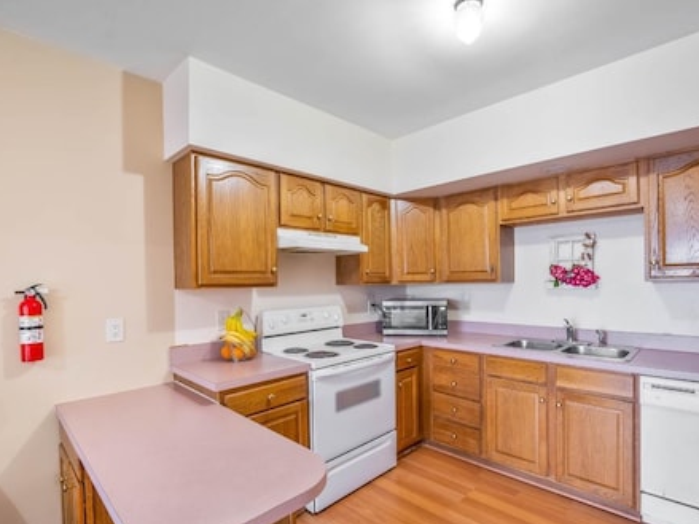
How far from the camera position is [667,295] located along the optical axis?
7.46 ft

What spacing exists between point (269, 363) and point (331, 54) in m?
1.68

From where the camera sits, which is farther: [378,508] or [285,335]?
[285,335]

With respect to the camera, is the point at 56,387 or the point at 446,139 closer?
the point at 56,387

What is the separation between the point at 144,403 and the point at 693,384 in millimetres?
2618

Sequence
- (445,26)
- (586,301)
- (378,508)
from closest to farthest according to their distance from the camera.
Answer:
1. (445,26)
2. (378,508)
3. (586,301)

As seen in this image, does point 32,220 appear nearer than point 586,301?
Yes

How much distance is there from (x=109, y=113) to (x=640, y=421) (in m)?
3.19

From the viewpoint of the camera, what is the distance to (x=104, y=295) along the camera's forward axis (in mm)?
2038

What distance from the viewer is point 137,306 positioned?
215 cm

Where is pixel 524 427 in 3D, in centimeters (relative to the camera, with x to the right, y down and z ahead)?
(112, 106, 233)

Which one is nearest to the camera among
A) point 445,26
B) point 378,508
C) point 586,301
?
point 445,26

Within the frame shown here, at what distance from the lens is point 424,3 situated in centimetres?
163

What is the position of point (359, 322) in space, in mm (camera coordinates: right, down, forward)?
(95, 531, 3294)

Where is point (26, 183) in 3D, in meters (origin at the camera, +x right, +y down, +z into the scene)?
(-1.45, -0.34, 1.87)

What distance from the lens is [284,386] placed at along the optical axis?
82.3 inches

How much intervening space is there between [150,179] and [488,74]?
1.95 m

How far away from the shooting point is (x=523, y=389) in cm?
235

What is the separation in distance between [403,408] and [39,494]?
6.73ft

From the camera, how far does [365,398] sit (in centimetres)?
242

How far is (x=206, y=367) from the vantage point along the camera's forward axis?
7.17 feet

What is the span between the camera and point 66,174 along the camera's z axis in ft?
6.47

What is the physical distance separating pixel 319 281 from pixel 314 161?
0.92 meters
